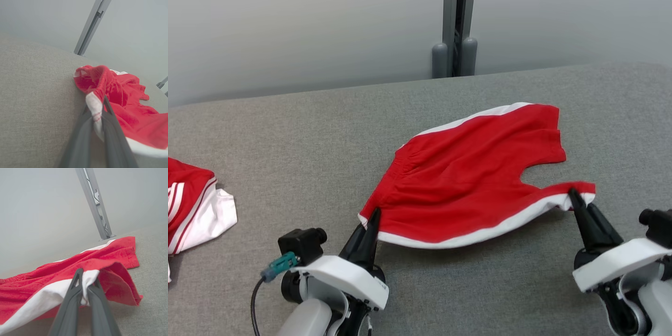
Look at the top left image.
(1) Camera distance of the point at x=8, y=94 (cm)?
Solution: 17.7 centimetres
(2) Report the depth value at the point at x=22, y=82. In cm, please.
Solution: 20.2 centimetres
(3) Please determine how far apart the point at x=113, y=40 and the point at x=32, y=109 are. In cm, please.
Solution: 65.9 centimetres
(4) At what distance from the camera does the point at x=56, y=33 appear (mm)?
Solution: 594 millimetres
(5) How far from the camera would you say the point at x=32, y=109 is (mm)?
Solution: 174 millimetres
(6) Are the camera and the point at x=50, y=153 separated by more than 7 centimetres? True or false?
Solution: true
